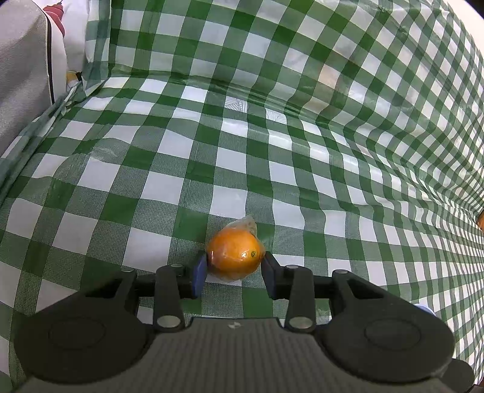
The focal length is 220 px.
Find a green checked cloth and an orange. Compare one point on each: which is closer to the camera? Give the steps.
Green checked cloth: at (242, 169), depth: about 23.7 cm
Orange: at (236, 257), depth: about 13.8 cm
Depths: 13.8 < 23.7
Closer to the camera: orange
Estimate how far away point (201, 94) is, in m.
0.29
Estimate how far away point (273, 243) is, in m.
0.20
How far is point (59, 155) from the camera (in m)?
0.17
